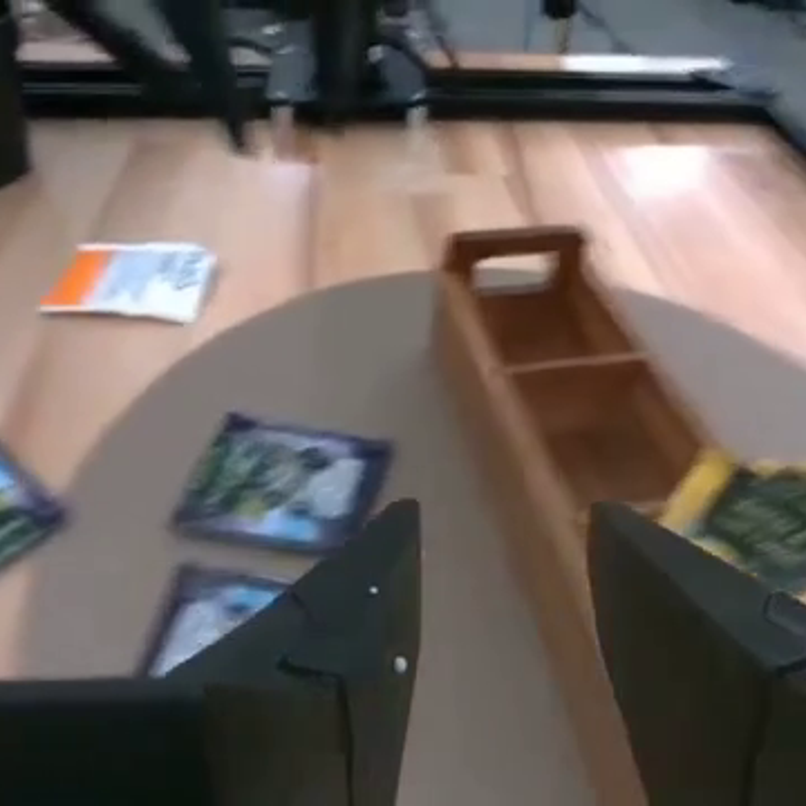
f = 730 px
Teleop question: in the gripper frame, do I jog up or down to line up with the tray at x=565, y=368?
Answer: down
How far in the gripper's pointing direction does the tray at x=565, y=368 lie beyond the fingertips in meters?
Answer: 0.183 meters
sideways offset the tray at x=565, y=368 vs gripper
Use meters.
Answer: right by 0.035 meters
